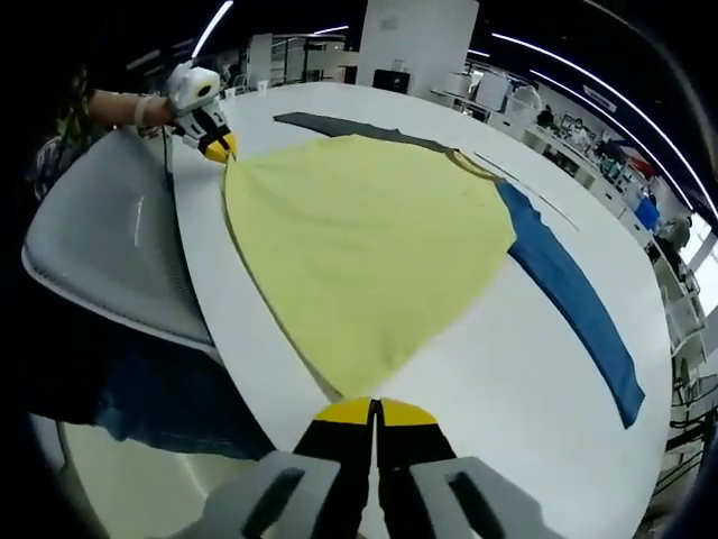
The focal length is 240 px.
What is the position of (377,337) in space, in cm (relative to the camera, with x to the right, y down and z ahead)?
(0.4, 3.5, 16.1)

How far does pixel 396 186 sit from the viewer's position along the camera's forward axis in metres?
0.283

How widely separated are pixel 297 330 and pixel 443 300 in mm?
115

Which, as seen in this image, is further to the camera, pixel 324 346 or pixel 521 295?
pixel 521 295

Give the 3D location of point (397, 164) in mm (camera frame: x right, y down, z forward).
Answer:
(39, -187, 326)

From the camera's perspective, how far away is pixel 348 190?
26.6 cm

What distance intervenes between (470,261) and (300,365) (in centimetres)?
18.0

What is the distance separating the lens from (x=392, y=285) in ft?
0.619

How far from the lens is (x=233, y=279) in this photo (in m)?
0.174

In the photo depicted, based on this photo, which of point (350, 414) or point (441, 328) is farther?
point (441, 328)

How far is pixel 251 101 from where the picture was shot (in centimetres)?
70.3

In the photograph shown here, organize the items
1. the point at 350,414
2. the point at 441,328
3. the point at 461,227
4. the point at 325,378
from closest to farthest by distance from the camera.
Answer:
the point at 350,414 → the point at 325,378 → the point at 441,328 → the point at 461,227

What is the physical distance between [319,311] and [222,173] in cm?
29.5

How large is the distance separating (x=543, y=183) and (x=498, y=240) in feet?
1.347

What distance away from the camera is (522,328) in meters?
0.179

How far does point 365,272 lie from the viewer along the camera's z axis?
19.3cm

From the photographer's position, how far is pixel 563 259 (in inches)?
10.07

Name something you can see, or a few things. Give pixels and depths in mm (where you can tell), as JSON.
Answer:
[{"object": "blue sleeve", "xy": [572, 298], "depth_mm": 213}, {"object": "grey sleeve", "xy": [348, 126], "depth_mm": 441}, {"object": "chair", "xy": [107, 241]}]
